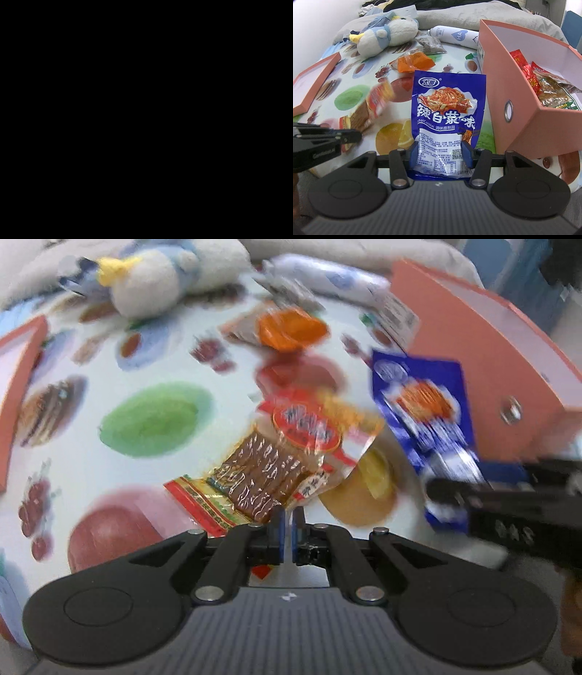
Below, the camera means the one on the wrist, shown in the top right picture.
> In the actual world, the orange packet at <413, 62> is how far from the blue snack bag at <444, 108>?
I'd say 0.191 m.
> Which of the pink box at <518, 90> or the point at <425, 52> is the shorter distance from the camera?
The pink box at <518, 90>.
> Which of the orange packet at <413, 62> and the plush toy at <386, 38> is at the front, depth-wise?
It's the orange packet.
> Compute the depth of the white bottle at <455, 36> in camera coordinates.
I'd estimate 0.368 m.
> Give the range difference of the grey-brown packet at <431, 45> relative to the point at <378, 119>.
Around 0.124 m, I think.
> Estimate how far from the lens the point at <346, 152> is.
I'd estimate 0.183 m.
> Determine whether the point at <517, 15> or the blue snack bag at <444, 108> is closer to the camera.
The blue snack bag at <444, 108> is closer to the camera.
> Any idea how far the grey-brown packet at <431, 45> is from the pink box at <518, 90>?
The distance is about 0.306 m.
